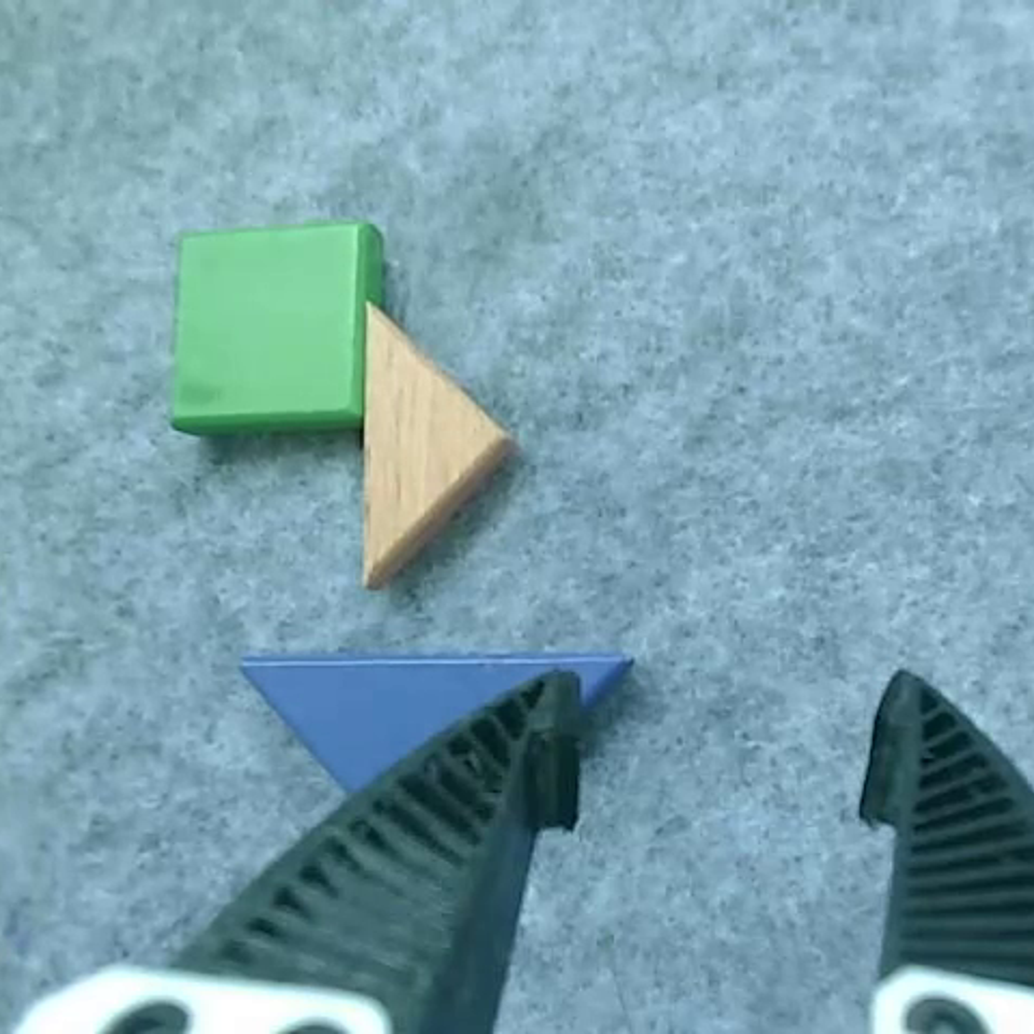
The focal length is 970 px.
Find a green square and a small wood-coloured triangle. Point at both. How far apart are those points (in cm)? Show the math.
Green square: pixel (272, 324), depth ~ 16.7 cm
Small wood-coloured triangle: pixel (423, 442), depth ~ 16.1 cm
Offset in the image plane ~ 3.4 cm
Depth offset = 16.7 - 16.1 = 0.6 cm
Total distance = sqrt(offset in the image plane**2 + depth offset**2) = sqrt(3.4**2 + 0.6**2) = 3.5 cm
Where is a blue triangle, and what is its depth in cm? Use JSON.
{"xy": [410, 699], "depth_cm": 15.6}
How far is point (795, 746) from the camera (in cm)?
15.6
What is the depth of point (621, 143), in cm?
17.1
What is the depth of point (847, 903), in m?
0.152
